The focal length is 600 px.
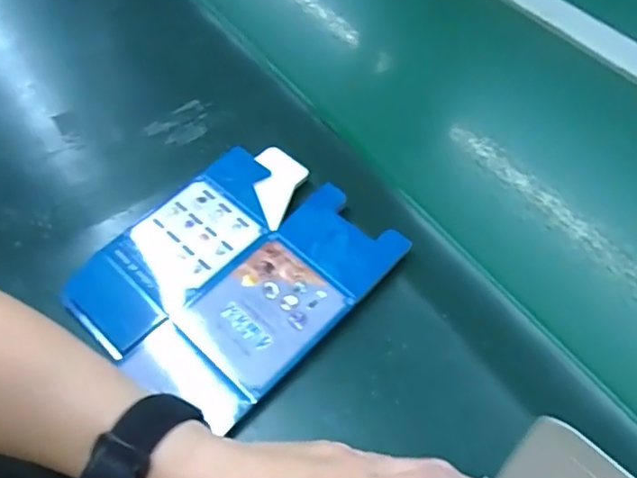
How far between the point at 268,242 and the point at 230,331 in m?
0.068

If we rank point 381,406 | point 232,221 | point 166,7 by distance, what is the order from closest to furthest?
point 381,406, point 232,221, point 166,7

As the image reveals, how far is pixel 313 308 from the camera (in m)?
0.387

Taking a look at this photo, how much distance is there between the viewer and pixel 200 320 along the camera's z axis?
38.4 cm

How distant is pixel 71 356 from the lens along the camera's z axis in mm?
293

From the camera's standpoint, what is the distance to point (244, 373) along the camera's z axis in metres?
0.365

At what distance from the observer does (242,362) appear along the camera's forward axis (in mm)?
369

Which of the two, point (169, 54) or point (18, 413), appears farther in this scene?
point (169, 54)

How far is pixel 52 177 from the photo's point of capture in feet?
1.571

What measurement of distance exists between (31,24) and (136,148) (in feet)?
0.858

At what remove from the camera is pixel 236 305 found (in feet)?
1.281

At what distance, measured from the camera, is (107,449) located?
0.259 metres

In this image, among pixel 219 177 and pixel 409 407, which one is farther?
pixel 219 177

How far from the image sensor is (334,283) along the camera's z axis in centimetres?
39.7

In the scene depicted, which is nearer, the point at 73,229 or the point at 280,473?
the point at 280,473

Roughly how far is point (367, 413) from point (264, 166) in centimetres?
19.6

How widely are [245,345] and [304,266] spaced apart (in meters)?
0.066

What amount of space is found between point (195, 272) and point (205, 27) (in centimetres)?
30.3

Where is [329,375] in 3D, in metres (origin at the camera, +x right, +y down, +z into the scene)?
(0.007, 0.084, 0.370)

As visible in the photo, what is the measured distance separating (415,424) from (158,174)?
273mm

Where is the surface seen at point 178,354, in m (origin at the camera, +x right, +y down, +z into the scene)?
(-0.086, 0.071, 0.373)

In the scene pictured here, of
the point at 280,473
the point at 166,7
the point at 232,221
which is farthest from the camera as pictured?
the point at 166,7

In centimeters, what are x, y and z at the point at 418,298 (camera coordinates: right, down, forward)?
(6.7, 4.0, 39.9)
